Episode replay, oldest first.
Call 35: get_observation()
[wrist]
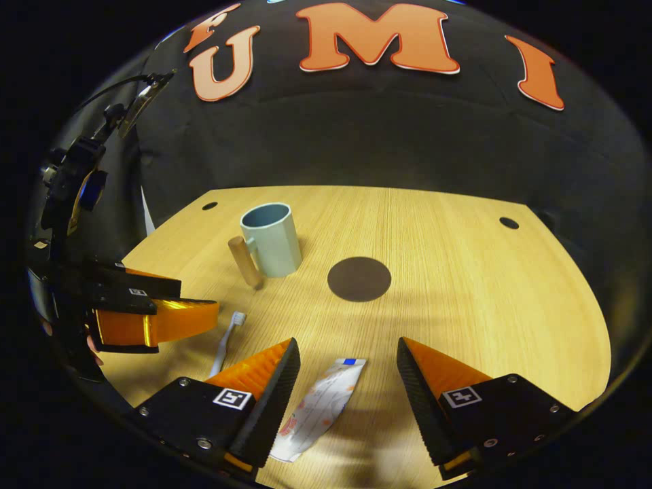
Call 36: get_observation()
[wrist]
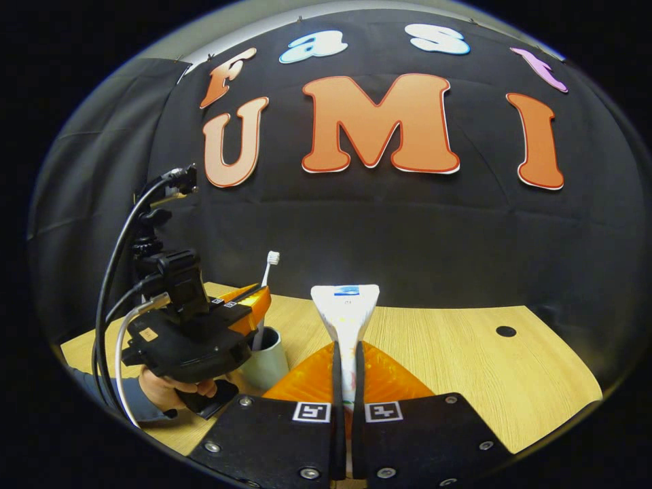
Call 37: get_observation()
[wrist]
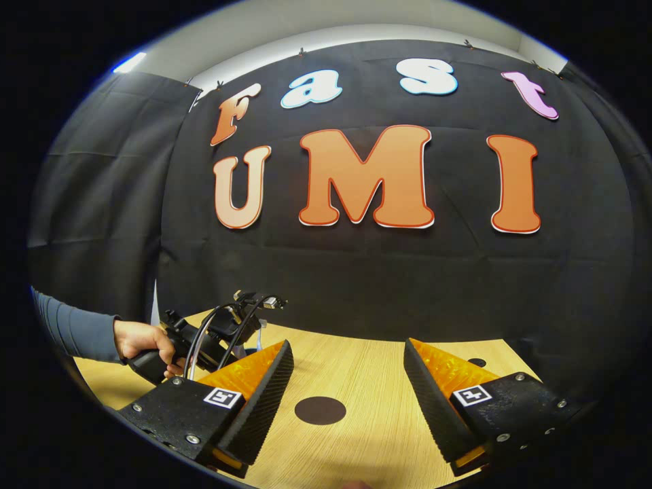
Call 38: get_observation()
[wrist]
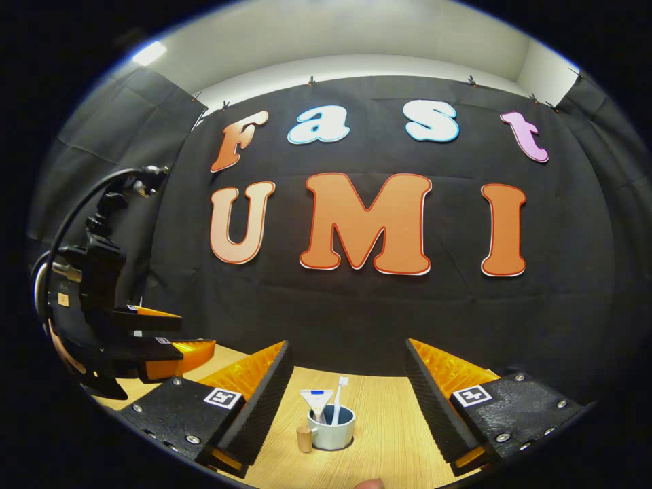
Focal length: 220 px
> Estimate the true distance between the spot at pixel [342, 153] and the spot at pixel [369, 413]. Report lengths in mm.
822 mm
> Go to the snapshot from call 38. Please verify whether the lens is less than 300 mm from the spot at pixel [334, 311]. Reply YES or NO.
NO
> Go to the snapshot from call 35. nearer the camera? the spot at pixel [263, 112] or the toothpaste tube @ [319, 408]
the toothpaste tube @ [319, 408]
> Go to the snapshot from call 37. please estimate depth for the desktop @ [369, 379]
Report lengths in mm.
387 mm
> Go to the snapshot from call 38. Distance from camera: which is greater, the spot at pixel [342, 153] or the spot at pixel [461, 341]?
the spot at pixel [342, 153]
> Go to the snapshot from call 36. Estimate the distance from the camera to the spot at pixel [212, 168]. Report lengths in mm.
622 mm
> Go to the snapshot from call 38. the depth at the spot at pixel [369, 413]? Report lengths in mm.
342 mm
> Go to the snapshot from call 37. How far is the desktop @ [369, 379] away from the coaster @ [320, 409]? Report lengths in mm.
148 mm
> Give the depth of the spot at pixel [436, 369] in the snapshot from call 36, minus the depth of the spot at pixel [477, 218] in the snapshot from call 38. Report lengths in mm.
-200 mm
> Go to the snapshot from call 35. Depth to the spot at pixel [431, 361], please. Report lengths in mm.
95 mm
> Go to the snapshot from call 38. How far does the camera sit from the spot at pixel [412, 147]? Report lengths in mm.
568 mm
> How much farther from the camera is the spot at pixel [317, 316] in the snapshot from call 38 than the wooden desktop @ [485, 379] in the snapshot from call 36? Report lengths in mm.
385 mm
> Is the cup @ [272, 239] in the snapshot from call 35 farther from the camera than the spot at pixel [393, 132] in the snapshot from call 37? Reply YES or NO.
NO
